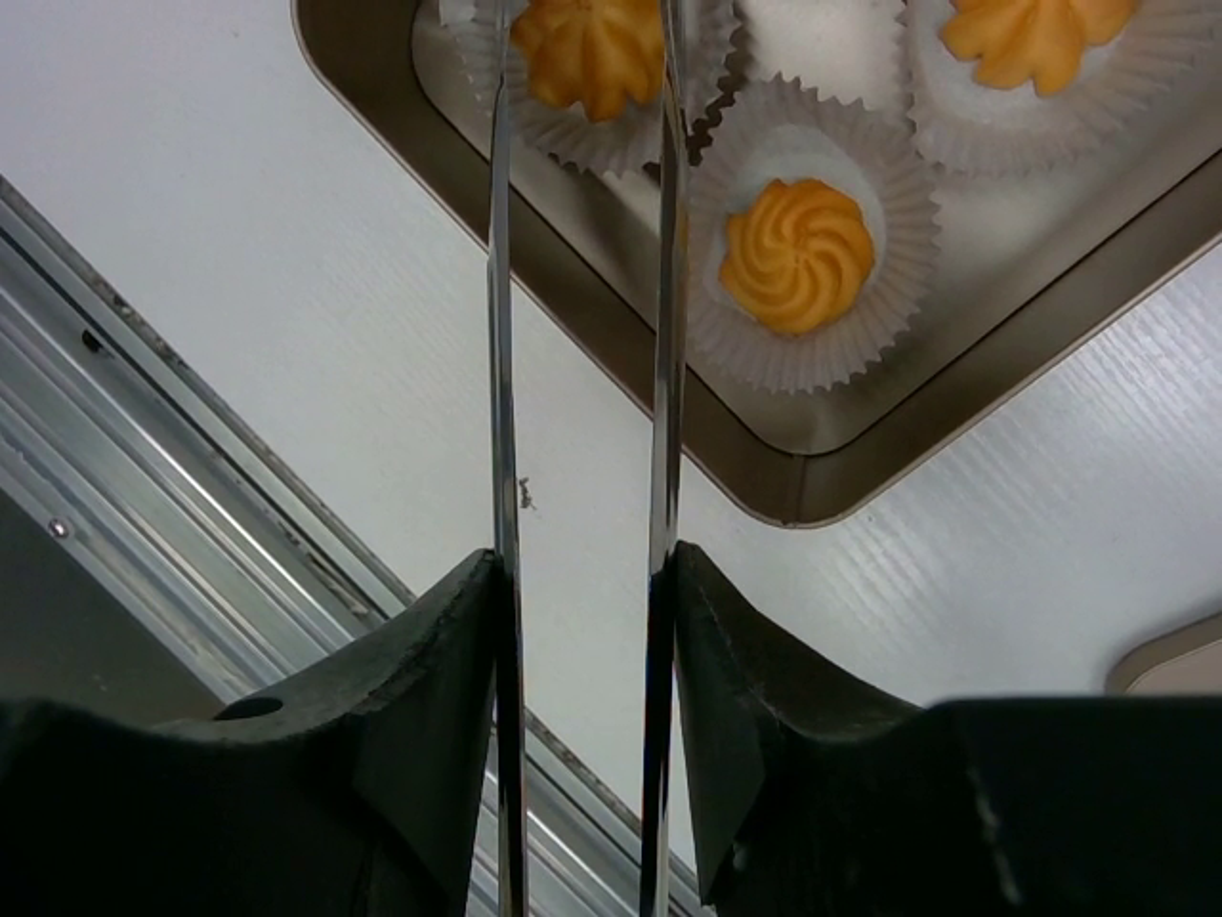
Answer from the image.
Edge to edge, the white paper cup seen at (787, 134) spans 6 cm.
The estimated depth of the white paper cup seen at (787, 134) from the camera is 20 cm.
